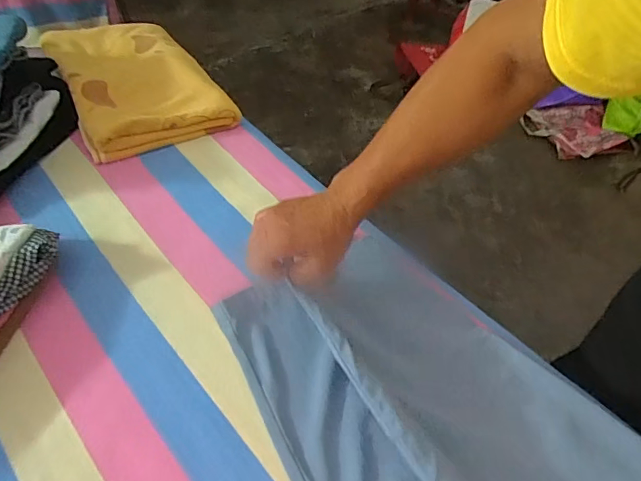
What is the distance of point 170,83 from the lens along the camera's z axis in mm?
723

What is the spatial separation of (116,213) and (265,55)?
4.296 ft

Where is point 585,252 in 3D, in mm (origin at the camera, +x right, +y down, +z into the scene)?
(698, 32, 1232)

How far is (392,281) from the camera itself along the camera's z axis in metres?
0.55

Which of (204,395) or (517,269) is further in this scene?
(517,269)

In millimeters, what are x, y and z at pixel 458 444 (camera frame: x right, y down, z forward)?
(115, 169, 388)

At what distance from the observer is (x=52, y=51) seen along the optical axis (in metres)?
0.74

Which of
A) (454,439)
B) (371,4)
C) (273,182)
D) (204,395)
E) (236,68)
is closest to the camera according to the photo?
(454,439)

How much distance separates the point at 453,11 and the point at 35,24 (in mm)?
1557

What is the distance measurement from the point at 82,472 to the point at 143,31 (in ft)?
2.28

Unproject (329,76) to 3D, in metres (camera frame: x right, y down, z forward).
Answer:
(0.031, -0.590, 1.679)

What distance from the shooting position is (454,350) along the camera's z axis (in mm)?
489

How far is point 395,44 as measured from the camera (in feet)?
6.26

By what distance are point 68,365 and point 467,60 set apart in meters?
0.46

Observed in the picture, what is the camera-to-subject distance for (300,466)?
41.6cm

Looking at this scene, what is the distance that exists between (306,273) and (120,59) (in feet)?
1.86

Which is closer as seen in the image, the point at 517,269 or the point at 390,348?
the point at 390,348

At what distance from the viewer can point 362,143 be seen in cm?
156.8

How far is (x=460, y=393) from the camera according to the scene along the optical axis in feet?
1.48

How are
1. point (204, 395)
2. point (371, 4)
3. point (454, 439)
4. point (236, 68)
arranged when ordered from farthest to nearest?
point (371, 4), point (236, 68), point (204, 395), point (454, 439)

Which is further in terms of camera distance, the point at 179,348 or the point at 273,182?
the point at 273,182

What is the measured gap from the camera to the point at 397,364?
18.84 inches

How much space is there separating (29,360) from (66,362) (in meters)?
0.04
